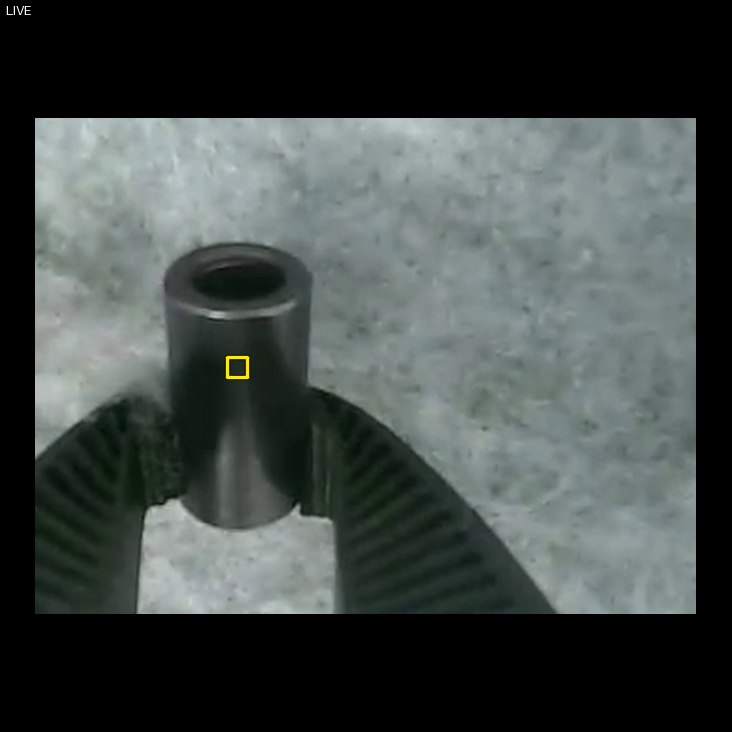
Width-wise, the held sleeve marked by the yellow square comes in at 18 mm.
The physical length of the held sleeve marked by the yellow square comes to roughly 40 mm.
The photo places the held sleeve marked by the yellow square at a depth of 104 mm.
